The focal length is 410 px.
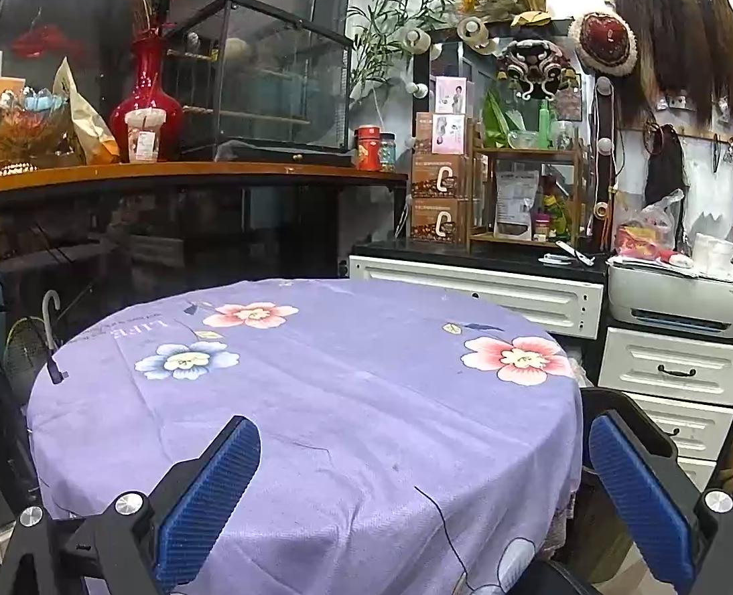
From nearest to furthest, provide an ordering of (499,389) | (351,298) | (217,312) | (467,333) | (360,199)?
(499,389) < (467,333) < (217,312) < (351,298) < (360,199)

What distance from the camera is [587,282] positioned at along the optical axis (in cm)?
93.7

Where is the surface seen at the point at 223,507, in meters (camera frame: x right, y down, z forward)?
(-0.039, 0.054, 0.093)

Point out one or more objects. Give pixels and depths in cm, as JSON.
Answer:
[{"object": "tablecloth", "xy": [303, 420], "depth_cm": 36.8}]

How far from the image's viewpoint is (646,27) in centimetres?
91.3

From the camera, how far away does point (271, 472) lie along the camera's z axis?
290mm

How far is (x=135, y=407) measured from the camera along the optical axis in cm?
36.9

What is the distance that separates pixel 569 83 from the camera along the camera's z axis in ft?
3.673

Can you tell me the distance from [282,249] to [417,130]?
892mm

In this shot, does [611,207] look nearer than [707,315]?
No

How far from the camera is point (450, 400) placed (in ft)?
1.318

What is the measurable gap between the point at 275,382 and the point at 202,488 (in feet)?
1.211

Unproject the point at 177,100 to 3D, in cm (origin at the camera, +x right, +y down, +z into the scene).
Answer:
(-61.3, -60.8, 109.3)

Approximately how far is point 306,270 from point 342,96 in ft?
2.640

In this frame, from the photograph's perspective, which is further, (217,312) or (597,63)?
(597,63)

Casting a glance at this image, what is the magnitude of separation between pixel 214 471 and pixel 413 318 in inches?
23.39

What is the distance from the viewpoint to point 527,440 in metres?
0.324

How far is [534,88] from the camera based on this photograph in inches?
46.54
